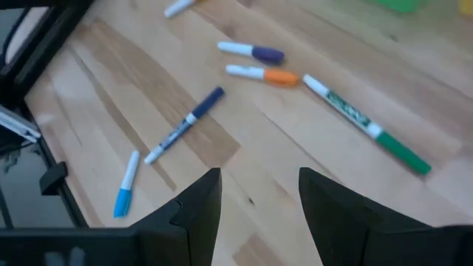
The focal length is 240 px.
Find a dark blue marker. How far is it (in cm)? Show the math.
Pixel: (185, 126)
Edge pixels: (146, 163), (222, 89)
Size in pixels = √((222 - 146)² + (163 - 89)²) = 106 px
True size ≈ 13.6 cm
Depth = focal length × true size / size in pixels = 240 × 13.6 / 106 = 30.8 cm
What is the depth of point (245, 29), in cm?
29.8
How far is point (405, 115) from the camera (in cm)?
21.5
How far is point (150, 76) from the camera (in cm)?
34.3
